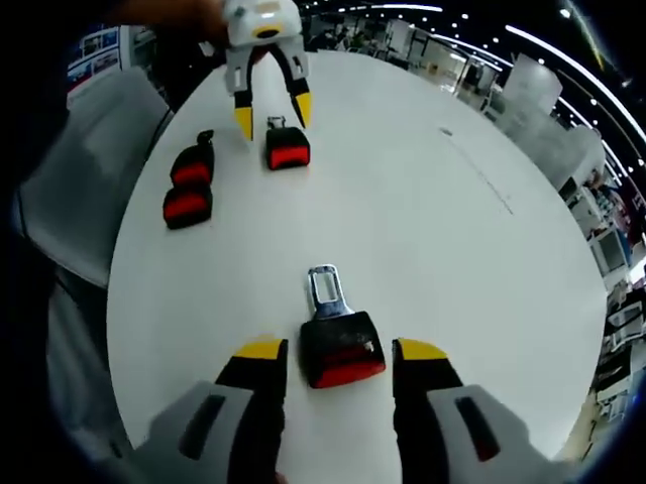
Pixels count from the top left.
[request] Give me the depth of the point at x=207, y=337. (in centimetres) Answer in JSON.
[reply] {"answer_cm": 13.1}
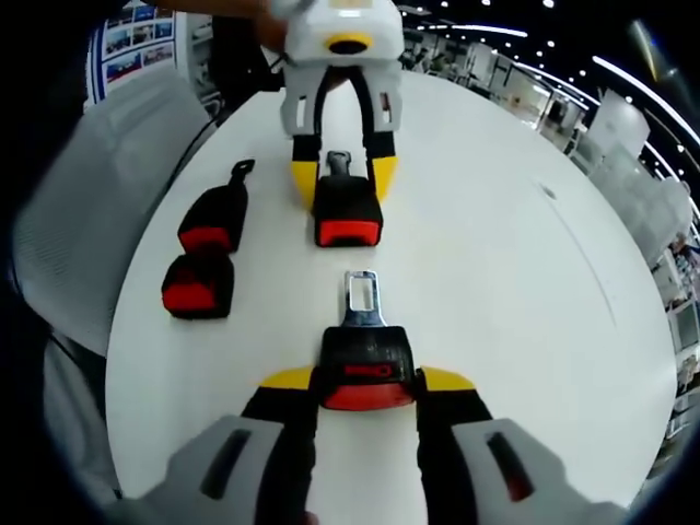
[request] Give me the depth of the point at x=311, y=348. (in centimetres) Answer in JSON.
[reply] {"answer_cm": 13.7}
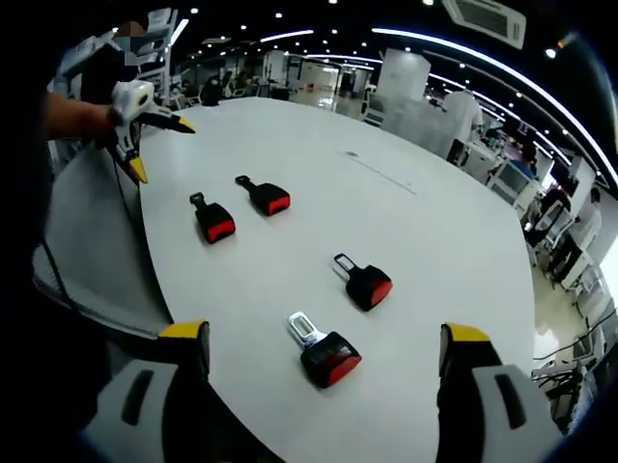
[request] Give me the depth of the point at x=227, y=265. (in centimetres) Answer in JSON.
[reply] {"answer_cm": 26.2}
